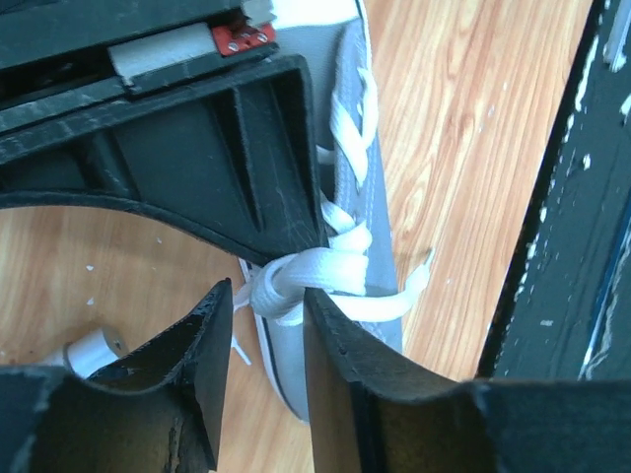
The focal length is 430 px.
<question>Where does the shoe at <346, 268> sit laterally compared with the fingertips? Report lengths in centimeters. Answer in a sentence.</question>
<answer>The side-to-side move that centers the gripper on the shoe at <346, 268> is 2.7 cm to the right.</answer>
